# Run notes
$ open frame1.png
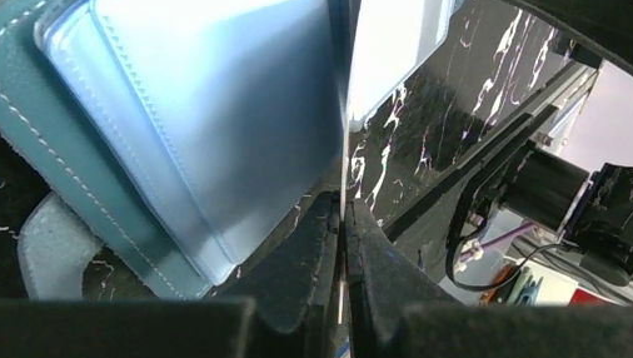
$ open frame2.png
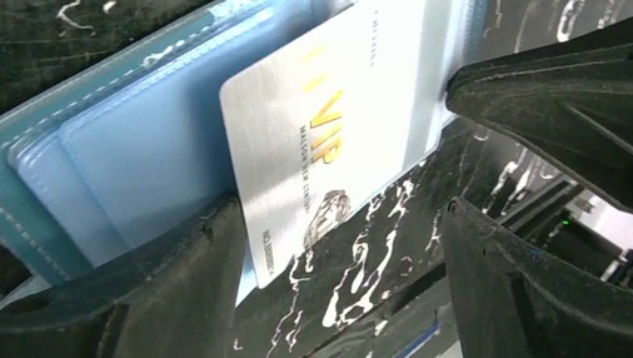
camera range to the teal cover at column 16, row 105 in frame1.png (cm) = 8.5
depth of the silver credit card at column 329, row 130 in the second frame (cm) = 15.1
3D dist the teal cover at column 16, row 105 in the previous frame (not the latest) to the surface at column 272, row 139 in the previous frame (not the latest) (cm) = 6.8
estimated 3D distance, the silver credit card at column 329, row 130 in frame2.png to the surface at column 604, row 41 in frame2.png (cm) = 9.2
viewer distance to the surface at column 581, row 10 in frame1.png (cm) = 17.4
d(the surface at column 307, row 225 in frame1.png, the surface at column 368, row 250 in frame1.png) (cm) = 1.9
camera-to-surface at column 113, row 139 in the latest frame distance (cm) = 11.3
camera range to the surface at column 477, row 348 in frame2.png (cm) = 11.3
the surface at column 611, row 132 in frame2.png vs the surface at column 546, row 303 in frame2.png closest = surface at column 546, row 303 in frame2.png
